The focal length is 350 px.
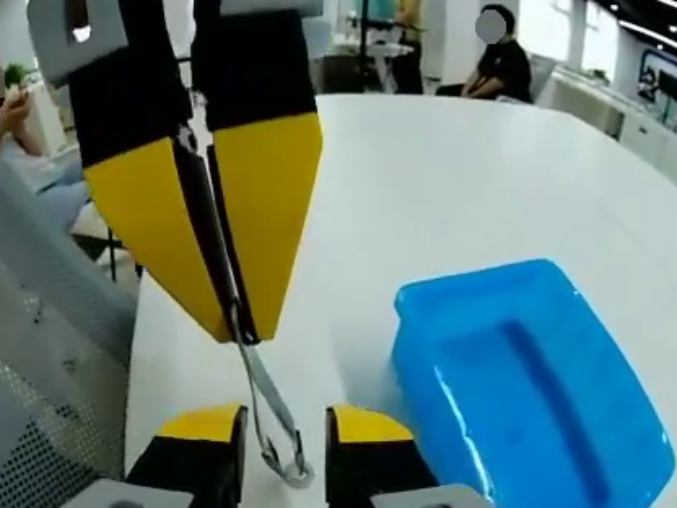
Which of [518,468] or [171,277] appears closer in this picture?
[171,277]

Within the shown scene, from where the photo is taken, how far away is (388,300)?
244 mm

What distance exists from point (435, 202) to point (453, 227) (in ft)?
0.144

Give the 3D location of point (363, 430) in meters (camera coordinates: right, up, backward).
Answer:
(0.009, -0.049, -0.088)

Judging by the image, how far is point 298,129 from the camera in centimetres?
6.0

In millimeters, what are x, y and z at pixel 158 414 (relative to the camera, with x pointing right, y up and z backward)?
(-96, -92, -158)

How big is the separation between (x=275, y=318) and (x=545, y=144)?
700mm

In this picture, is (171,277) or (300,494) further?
(300,494)

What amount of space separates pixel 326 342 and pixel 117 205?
0.170 metres

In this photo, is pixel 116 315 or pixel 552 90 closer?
pixel 116 315

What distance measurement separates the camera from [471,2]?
8.898ft

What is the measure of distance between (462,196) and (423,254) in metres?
0.128

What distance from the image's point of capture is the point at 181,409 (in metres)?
0.164

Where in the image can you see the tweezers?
[257, 394]

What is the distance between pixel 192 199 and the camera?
0.065m

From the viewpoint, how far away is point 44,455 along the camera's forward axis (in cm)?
11.5

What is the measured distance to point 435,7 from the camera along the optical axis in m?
3.413

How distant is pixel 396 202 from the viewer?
13.64 inches
